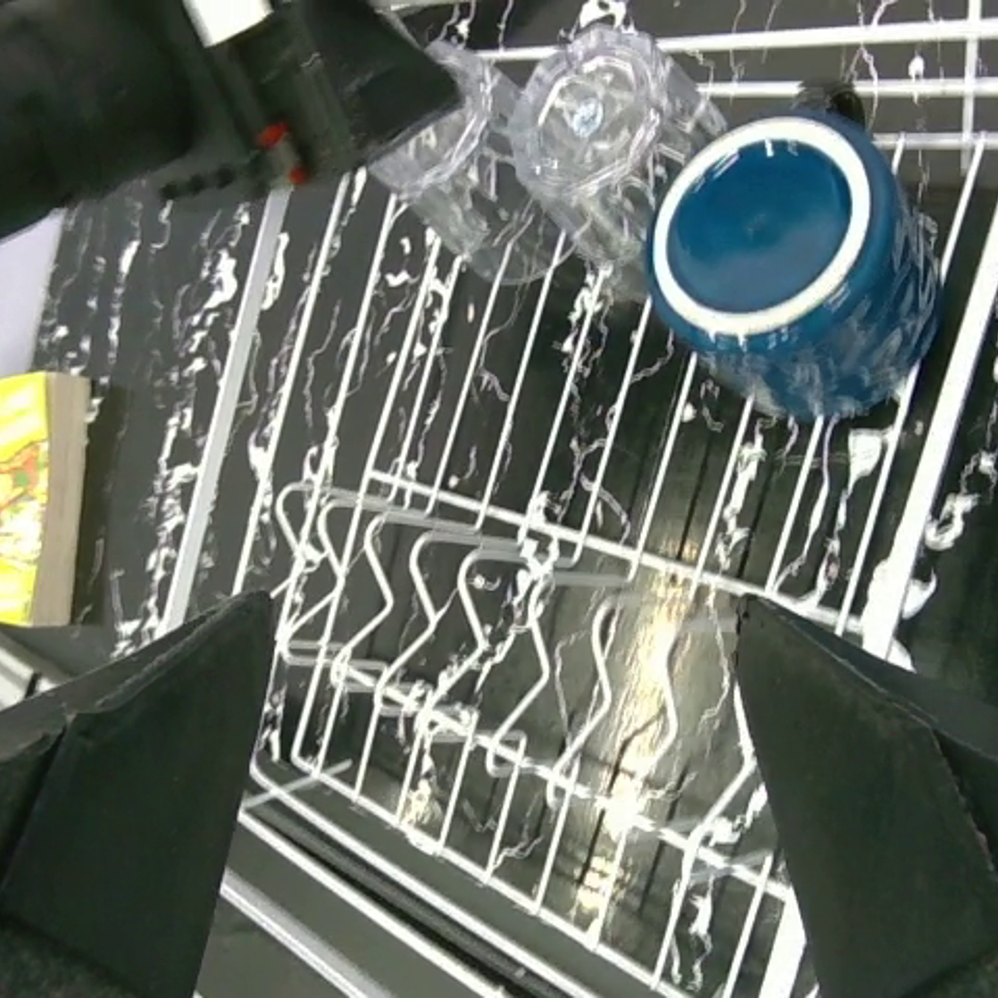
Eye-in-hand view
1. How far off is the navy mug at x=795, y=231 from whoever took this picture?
25.4 cm
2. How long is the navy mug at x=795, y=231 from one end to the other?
11.3 cm
